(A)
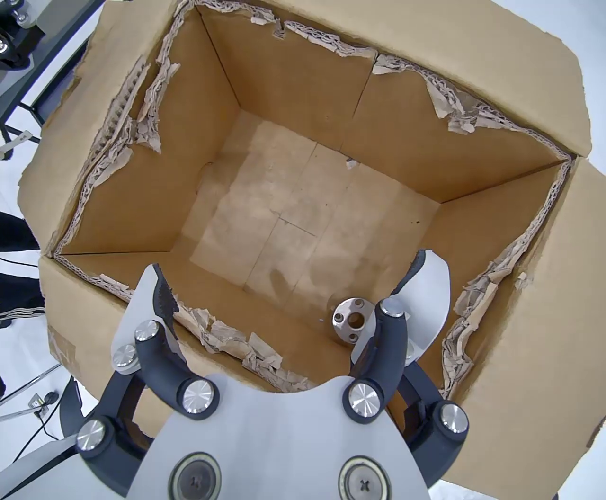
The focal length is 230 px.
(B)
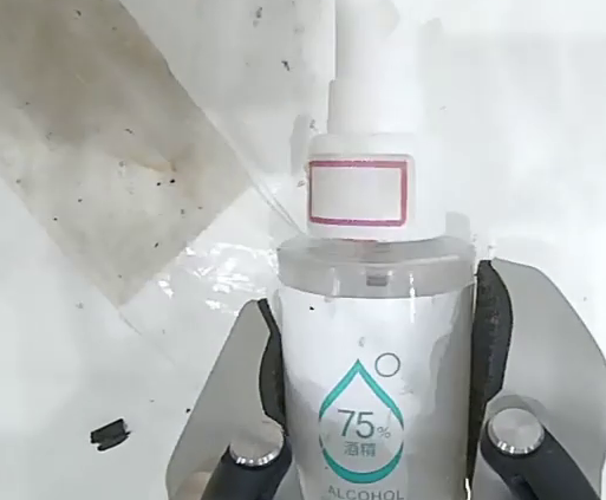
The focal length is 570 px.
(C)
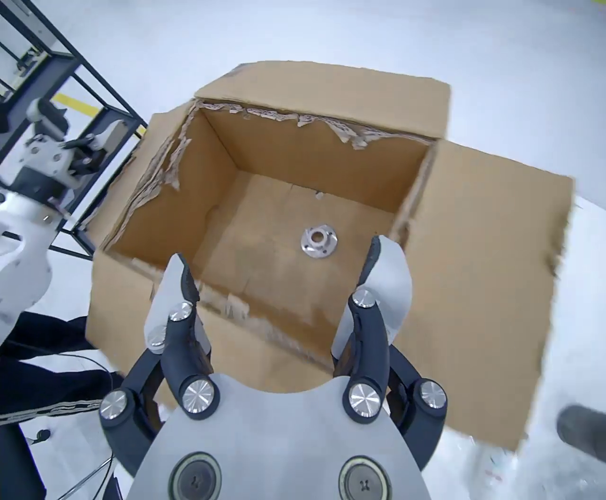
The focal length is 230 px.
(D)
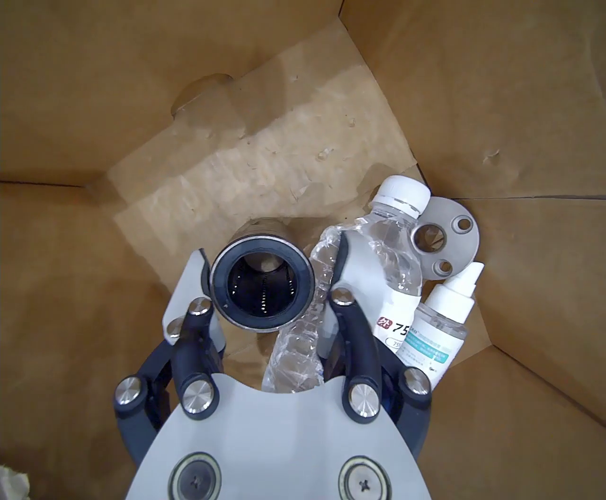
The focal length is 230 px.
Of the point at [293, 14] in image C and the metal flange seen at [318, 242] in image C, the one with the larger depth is the point at [293, 14] in image C.
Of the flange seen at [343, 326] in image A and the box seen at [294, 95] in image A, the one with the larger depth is the flange.
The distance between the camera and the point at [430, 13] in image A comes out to 146 mm.
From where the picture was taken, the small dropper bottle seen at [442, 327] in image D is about 151 mm away.
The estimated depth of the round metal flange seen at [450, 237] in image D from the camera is 142 mm.
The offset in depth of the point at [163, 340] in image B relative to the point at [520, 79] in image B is 28 mm.
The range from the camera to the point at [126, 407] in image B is 155 mm.
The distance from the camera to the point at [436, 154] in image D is 147 mm.
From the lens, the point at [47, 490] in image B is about 164 mm away.
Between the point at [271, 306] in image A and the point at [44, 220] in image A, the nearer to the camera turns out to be the point at [44, 220] in image A.
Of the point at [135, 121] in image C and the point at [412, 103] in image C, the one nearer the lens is the point at [412, 103] in image C.
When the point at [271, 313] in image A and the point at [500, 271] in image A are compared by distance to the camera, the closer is the point at [500, 271] in image A.
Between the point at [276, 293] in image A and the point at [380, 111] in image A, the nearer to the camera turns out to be the point at [380, 111] in image A.
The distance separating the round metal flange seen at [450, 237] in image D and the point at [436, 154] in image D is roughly 56 mm.
